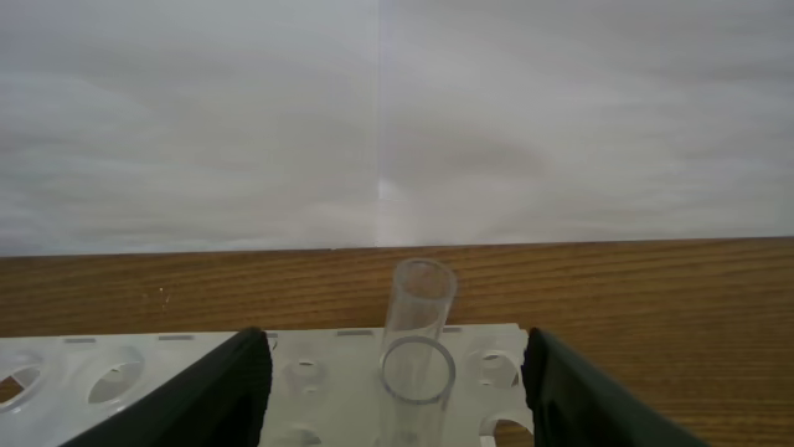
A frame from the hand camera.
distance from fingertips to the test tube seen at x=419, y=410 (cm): 3.7
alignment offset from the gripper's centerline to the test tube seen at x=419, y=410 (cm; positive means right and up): [0.7, -3.5]
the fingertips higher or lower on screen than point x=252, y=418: higher
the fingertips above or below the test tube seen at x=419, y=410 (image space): above
